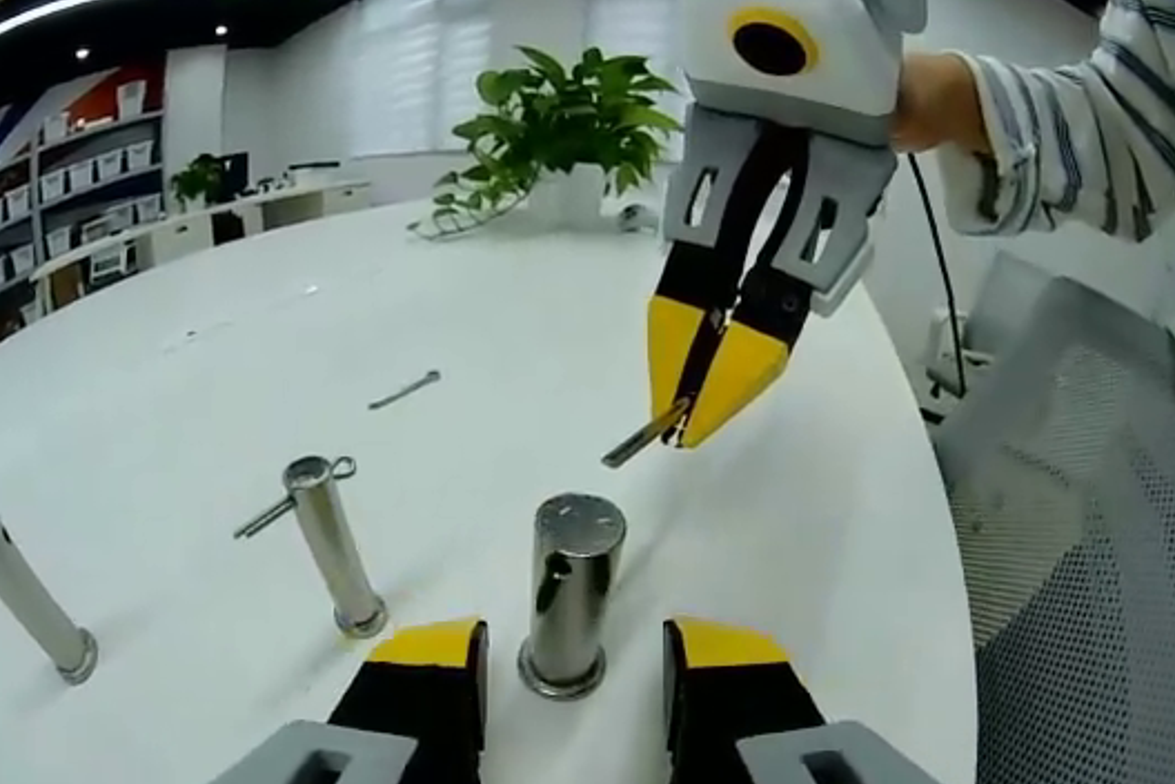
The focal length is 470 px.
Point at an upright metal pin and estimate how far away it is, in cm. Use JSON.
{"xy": [573, 593], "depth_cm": 9.6}
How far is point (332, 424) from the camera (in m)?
0.23
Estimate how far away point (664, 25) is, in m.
1.83
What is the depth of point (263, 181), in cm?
272.3
